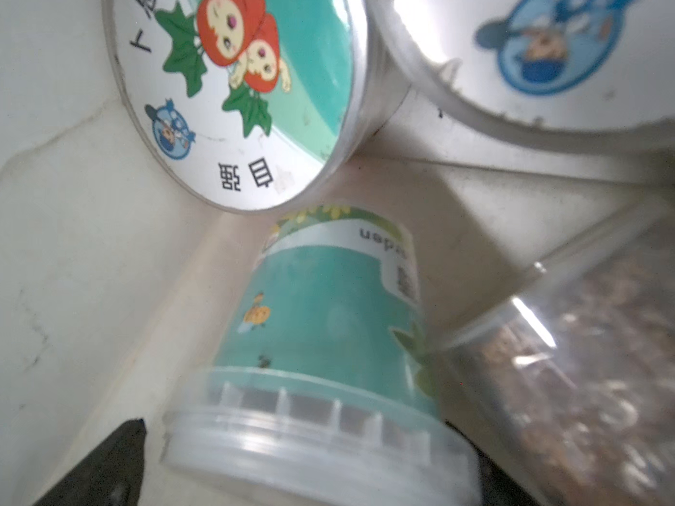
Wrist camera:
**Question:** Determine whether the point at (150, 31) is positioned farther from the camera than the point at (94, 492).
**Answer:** Yes

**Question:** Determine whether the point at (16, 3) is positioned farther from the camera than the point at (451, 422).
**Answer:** No

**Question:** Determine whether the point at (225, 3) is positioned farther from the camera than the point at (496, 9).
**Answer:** Yes

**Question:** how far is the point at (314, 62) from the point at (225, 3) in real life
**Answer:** About 28 mm

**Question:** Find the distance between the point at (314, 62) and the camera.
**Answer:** About 78 mm

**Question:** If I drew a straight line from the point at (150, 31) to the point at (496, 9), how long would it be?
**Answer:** About 89 mm

